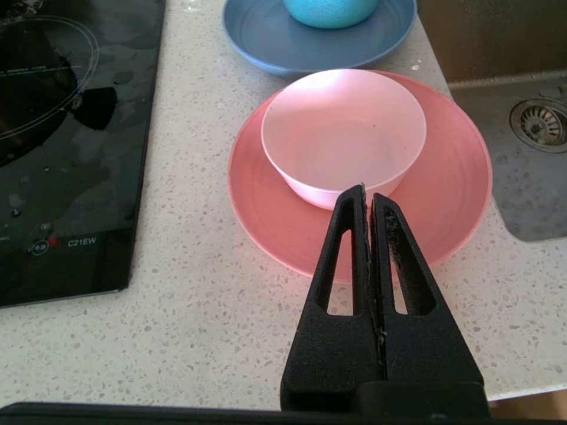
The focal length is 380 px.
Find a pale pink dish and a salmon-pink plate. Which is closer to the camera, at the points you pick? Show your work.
Pale pink dish: at (343, 133), depth ≈ 30.7 cm
Salmon-pink plate: at (449, 201), depth ≈ 26.8 cm
Depths: 26.8 < 30.7
Answer: salmon-pink plate
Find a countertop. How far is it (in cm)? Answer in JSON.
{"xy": [213, 330], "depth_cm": 24.6}
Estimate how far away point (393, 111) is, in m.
0.292
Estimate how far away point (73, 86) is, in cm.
35.2
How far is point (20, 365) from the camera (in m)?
0.238
